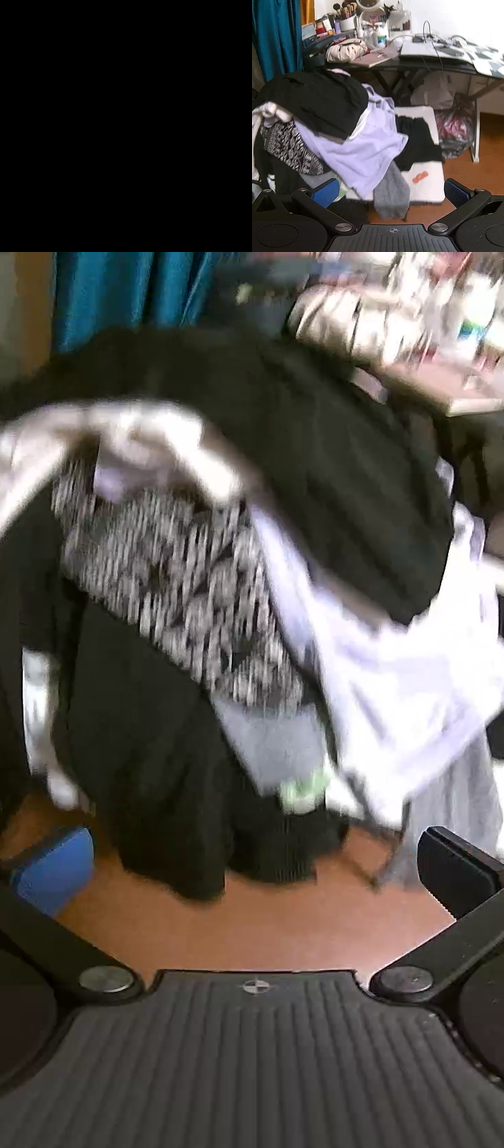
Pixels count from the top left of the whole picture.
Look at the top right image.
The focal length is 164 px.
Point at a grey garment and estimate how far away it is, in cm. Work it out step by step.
Pixel: (392, 195)
Edges: (373, 191), (410, 189)
Span in the image = √((410 − 373)² + (191 − 189)²) = 37 px
Physical span ≈ 12.1 cm
Depth = focal length × physical span ÷ span in the image = 164 × 12.1 ÷ 37 = 53.6 cm
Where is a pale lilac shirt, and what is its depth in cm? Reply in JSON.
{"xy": [366, 150], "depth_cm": 54.5}
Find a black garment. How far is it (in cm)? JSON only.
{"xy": [316, 102], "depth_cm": 45.8}
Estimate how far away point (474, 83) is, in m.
1.23
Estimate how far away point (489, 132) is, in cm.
134.5
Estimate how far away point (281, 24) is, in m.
0.53
